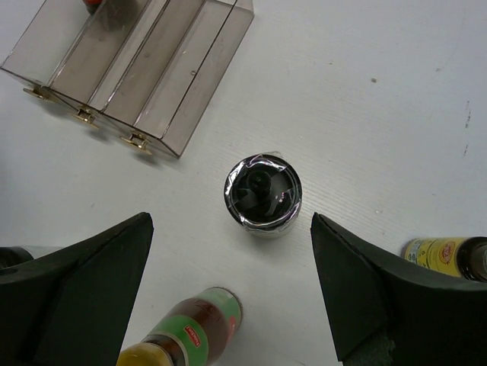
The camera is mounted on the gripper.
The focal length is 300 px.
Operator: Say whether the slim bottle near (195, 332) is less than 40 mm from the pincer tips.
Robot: no
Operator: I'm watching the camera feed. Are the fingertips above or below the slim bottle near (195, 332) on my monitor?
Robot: above
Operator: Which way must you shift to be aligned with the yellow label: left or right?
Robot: right
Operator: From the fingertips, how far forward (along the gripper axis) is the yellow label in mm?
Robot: 30
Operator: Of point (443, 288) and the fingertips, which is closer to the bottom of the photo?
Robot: point (443, 288)
